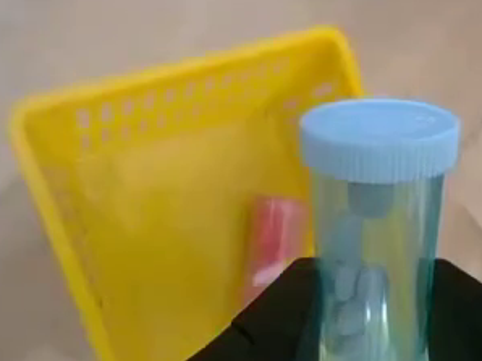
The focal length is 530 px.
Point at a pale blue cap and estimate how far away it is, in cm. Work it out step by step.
Position in the image: (376, 140)
Edges: (300, 141), (458, 141)
Apparent span = 458 - 300 = 158 px
True span: about 2.4 cm
Depth = focal length * true span / apparent span = 530 * 2.4 / 158 = 8.1 cm
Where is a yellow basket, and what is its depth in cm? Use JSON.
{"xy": [152, 148], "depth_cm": 22.6}
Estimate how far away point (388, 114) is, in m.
0.088
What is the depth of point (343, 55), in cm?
20.2
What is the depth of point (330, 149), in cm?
7.8
